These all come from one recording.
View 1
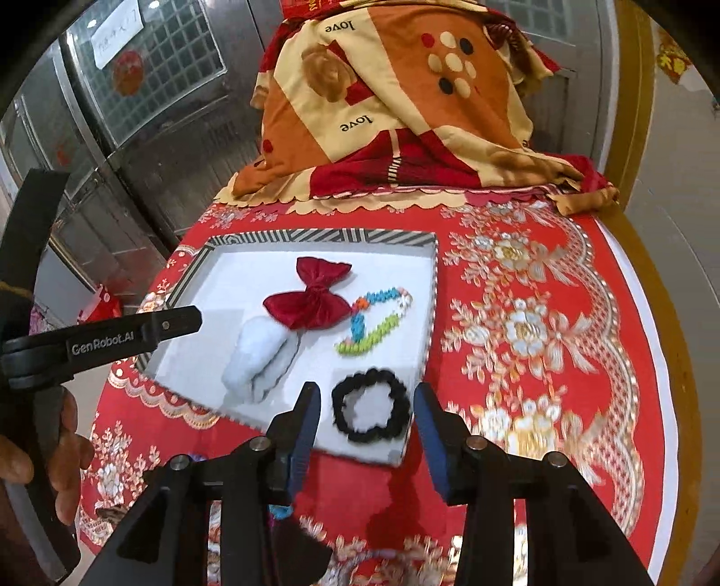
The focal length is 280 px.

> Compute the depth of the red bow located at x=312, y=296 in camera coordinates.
27.2 centimetres
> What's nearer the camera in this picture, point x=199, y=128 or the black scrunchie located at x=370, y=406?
the black scrunchie located at x=370, y=406
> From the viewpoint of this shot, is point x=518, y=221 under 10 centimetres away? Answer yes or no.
no
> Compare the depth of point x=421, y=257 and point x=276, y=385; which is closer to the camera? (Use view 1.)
point x=276, y=385
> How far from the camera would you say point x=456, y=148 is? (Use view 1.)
36.4 centimetres
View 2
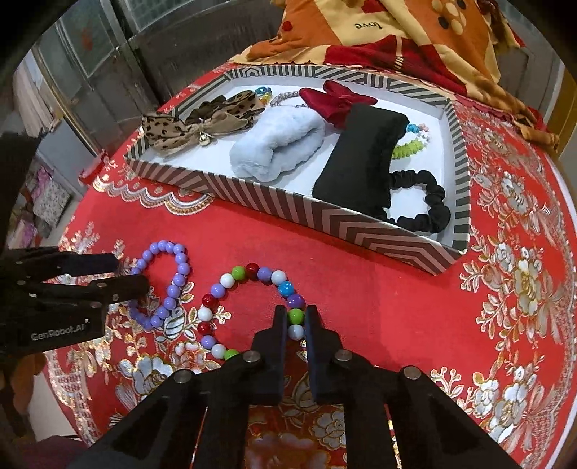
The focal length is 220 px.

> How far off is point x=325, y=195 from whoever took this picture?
14.7 centimetres
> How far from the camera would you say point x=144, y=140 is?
20.2 centimetres
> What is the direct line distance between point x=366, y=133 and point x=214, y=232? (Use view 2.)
13.6 centimetres
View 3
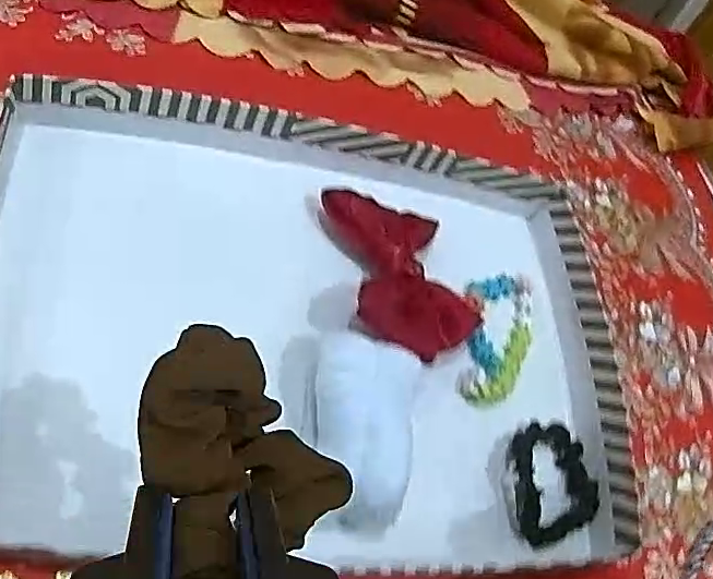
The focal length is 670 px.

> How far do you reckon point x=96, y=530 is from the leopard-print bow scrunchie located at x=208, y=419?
14.0 centimetres
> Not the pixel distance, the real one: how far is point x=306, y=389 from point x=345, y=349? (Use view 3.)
3.6 centimetres
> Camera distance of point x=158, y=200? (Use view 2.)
19.3 centimetres
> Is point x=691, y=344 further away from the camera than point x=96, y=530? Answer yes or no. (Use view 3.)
yes
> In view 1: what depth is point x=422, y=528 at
16.4 centimetres
